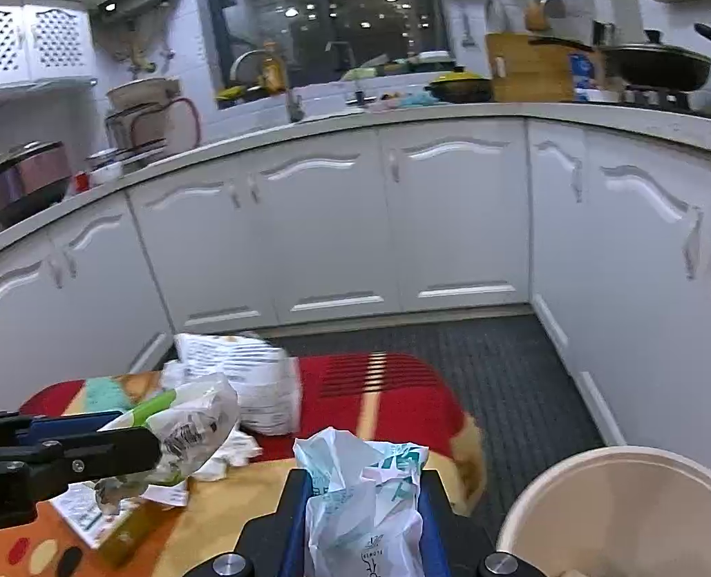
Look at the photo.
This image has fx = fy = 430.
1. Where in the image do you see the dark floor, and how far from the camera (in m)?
column 490, row 363, 1.251 m
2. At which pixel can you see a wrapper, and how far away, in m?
column 193, row 422, 0.156 m
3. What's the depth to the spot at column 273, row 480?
Around 0.293 m
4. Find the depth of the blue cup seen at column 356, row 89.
I can't spot any blue cup.
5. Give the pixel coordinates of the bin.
column 642, row 501
